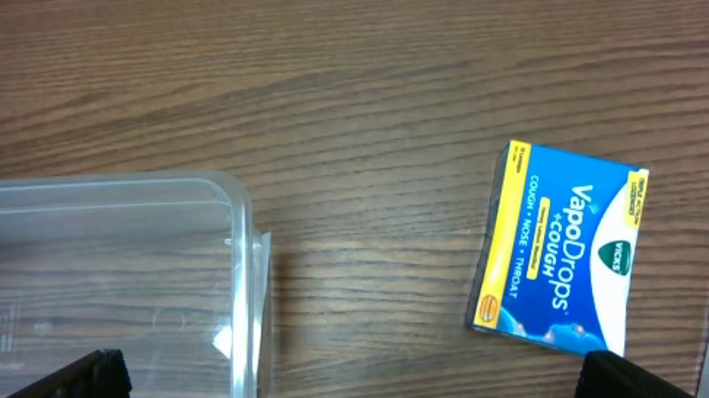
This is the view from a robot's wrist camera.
Work out how far the point at column 555, row 241 is from the camera's viewpoint. In m, please. Reply in plain English.
The point at column 555, row 241 sits about 0.267 meters away.
I'd like to know which is nearer the camera: the point at column 534, row 296 or the point at column 76, row 252. Reply in plain English.
It looks like the point at column 534, row 296 is nearer.
depth from camera for the point at column 682, row 70
In m, please. Reply in plain English.
I'd say 0.321 meters.
Please compute the straight-line distance between the point at column 534, row 296 and the point at column 682, row 70. In m, please. Reply in plain English.
Looks like 0.195 meters.
